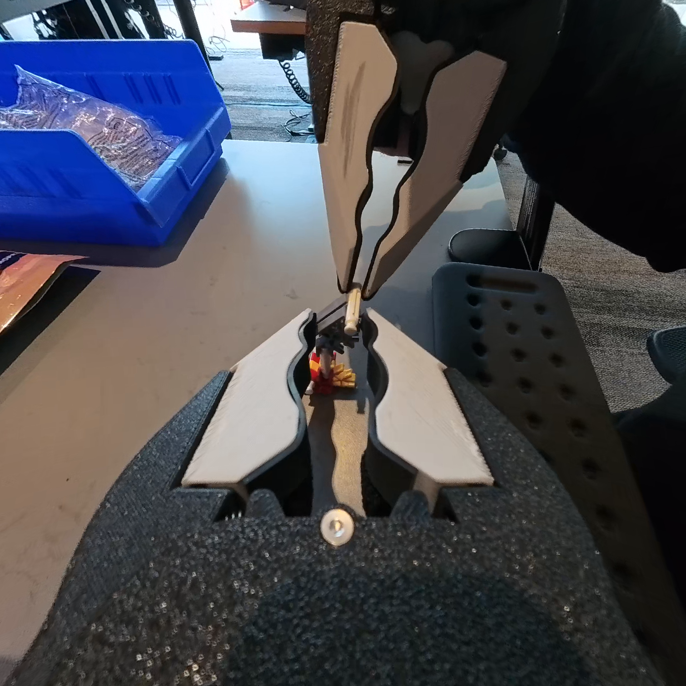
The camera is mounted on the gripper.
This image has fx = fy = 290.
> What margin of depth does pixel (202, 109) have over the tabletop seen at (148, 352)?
About 0.126 meters
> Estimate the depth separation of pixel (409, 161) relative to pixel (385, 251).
About 0.228 meters
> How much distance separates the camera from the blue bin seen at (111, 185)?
About 0.220 meters
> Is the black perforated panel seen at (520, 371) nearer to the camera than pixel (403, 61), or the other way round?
Pixel (403, 61)
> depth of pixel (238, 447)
About 0.069 meters
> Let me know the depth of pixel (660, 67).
About 0.167 meters
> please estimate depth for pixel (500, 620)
About 0.041 meters
